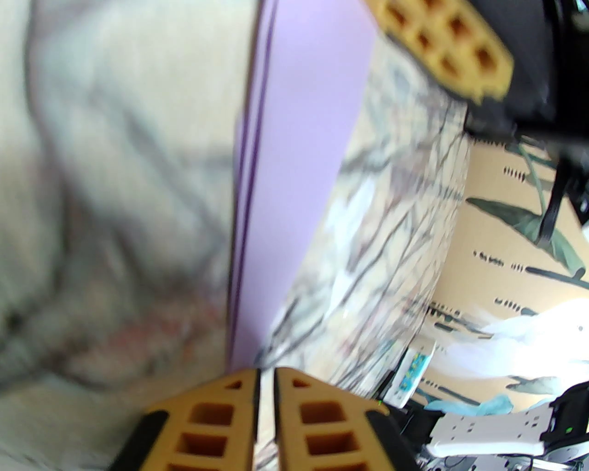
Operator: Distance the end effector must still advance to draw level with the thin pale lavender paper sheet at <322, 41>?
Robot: 0.8 in
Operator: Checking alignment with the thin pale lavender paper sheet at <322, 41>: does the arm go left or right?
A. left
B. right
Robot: B. right
